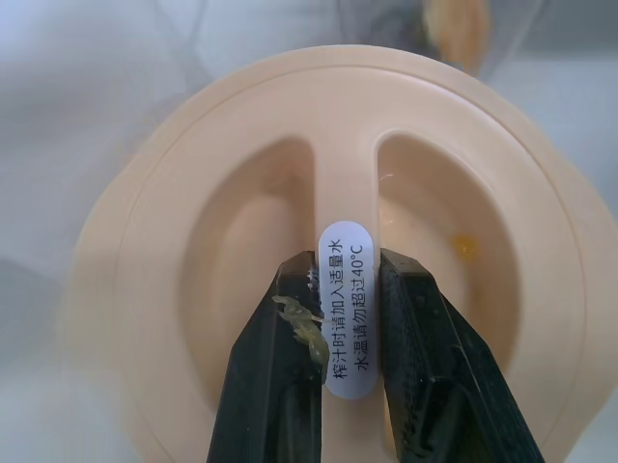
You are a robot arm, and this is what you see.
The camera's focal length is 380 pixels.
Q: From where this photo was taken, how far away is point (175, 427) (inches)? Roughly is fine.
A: 4 inches
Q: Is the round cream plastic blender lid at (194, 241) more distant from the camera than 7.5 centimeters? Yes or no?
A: yes
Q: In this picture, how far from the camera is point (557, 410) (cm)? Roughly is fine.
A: 9 centimeters
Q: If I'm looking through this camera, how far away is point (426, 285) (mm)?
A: 77 millimeters
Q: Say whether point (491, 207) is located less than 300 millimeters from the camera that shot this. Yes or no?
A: yes
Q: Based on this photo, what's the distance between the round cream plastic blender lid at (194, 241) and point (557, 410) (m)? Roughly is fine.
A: 0.10 meters
